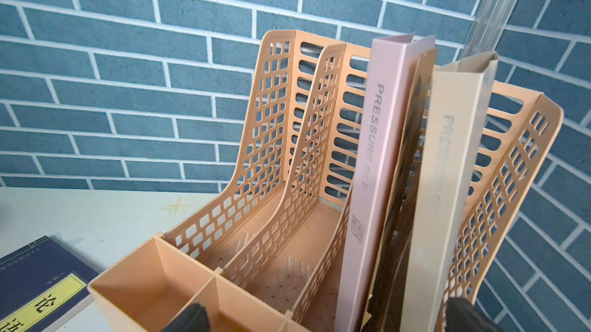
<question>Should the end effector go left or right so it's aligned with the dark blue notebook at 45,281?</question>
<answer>left</answer>
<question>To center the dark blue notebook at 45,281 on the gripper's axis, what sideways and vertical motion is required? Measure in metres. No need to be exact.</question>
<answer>left by 0.32, down by 0.15</answer>
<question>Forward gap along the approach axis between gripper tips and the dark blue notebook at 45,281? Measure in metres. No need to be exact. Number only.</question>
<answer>0.14</answer>
